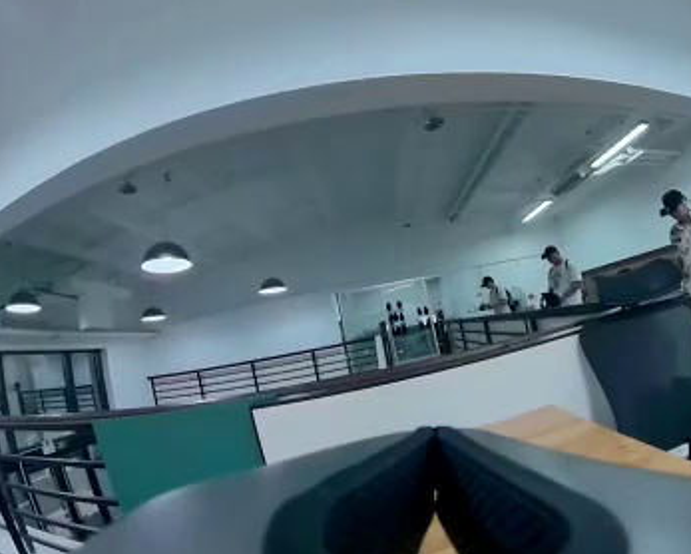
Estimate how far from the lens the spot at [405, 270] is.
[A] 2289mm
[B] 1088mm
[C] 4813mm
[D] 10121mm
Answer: [C] 4813mm
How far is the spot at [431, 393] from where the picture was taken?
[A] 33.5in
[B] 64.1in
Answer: [A] 33.5in
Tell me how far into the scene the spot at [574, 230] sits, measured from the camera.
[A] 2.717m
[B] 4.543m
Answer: [B] 4.543m
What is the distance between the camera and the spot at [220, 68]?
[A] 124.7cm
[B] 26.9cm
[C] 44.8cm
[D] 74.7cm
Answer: [A] 124.7cm
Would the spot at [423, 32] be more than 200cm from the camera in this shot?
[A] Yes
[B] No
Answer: [B] No
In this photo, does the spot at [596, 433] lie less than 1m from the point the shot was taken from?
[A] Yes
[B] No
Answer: [A] Yes
